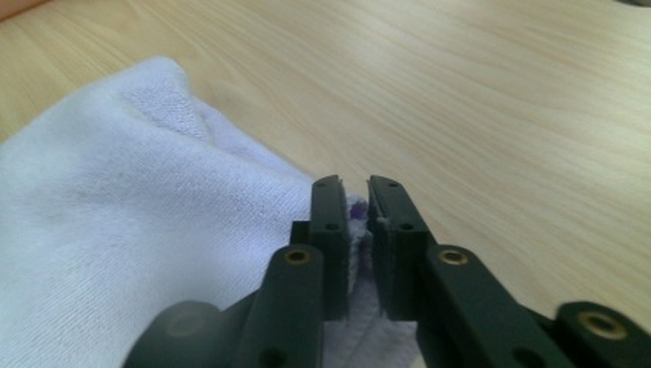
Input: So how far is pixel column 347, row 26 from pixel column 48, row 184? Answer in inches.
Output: Roughly 7.8 in
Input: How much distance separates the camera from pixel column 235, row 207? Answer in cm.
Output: Roughly 13.8 cm
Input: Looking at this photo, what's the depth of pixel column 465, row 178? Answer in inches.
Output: Roughly 6.4 in
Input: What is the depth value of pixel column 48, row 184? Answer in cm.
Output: Roughly 15.6 cm
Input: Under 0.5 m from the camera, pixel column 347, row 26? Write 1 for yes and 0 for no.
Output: 1
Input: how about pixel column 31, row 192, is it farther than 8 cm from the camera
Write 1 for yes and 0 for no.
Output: 1
